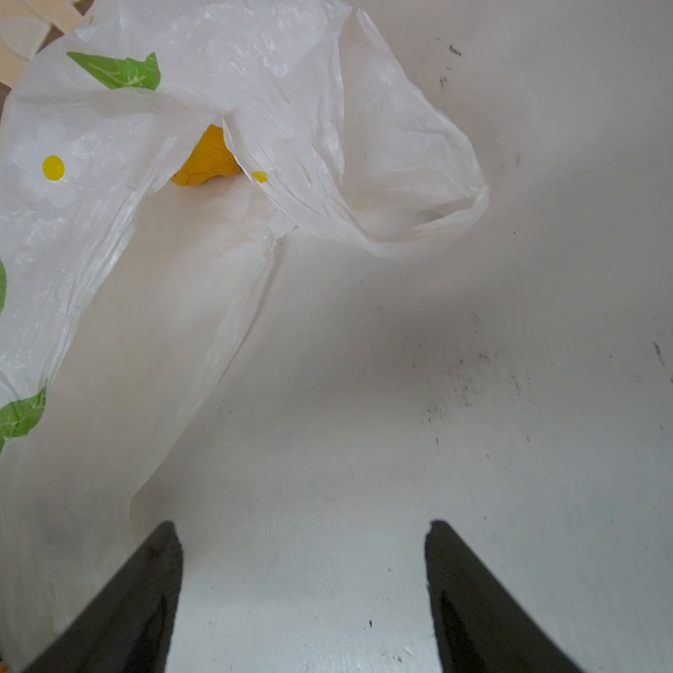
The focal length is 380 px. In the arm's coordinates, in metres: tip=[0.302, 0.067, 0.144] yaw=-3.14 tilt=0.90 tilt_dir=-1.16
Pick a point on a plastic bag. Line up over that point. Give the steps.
Plastic bag: pixel (7, 239)
Spot straight below the gripper: (406, 500)
Error right in the image: about -0.169 m
Error up in the image: about 0.124 m
Image right, in the arm's axes = (cos(yaw), sin(yaw)) = (cos(-3.14), sin(-3.14)) = (-1.000, -0.002)
Image up, in the arm's axes = (-sin(yaw), cos(yaw)) = (0.002, -1.000)
Move = error right * image right + error up * image up = -0.169 * (-1.000, -0.002) + 0.124 * (0.002, -1.000) = (0.169, -0.124) m
New position = tip + move = (0.302, 0.067) + (0.169, -0.124) = (0.471, -0.057) m
Length of the move = sqrt(0.169^2 + (-0.124)^2) = 0.210 m
Lined up before the move (within 0.02 m)? 0.210 >= 0.02, so no
